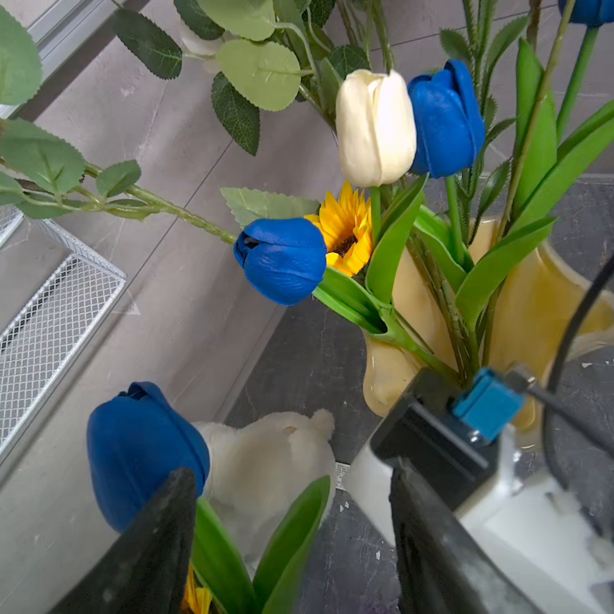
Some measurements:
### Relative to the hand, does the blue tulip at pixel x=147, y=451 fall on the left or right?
Left

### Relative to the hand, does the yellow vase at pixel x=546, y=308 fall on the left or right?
Right

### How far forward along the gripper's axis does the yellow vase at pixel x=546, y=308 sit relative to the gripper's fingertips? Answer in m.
0.107 m

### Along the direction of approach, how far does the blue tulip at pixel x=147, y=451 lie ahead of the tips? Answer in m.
0.011 m

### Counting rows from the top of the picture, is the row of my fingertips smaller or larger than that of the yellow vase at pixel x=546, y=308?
Larger

